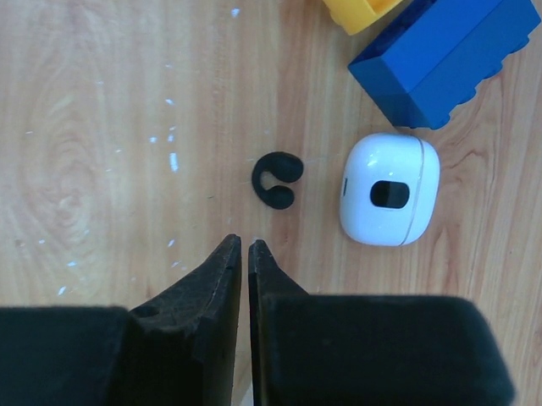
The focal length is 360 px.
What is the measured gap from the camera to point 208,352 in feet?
0.220

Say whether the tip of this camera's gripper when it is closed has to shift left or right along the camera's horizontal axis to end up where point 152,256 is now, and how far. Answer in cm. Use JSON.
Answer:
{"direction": "left", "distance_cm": 4.5}

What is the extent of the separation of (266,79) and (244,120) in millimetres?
21

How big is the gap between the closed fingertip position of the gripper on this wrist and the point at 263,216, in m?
0.032

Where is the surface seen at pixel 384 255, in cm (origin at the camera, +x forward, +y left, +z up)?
(19.9, -6.1, -2.9)

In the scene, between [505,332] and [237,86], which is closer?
[237,86]

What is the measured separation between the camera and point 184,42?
15.3 centimetres

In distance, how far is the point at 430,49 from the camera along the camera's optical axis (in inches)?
5.72

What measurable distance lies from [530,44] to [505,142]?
0.167ft

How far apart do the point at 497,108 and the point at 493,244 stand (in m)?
0.077

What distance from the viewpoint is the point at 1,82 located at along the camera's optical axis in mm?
141

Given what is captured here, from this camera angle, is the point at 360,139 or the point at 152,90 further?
the point at 360,139

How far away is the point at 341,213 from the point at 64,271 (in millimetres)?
131

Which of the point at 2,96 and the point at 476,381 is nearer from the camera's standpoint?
the point at 476,381

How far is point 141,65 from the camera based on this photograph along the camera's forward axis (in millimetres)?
152

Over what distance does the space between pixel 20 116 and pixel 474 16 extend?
0.189 meters

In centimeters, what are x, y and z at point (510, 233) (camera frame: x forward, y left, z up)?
(21.5, -13.9, -1.8)

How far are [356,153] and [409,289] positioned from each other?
0.300ft

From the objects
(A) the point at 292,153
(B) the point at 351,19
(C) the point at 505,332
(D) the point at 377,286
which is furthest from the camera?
(C) the point at 505,332

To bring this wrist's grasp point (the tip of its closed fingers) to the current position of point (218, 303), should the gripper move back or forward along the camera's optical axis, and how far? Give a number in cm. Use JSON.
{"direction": "back", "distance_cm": 6.5}

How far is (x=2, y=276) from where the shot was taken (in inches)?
6.18

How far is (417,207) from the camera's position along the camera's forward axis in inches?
6.65

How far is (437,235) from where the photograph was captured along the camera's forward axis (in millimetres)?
204

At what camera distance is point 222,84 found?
6.32 inches

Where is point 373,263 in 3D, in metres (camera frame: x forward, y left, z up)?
(0.199, -0.055, -0.033)

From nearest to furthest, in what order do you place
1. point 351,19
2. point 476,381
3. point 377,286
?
point 476,381
point 351,19
point 377,286

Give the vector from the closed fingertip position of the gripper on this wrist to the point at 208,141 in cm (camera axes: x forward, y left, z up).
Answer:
(1.6, 1.7, 4.5)
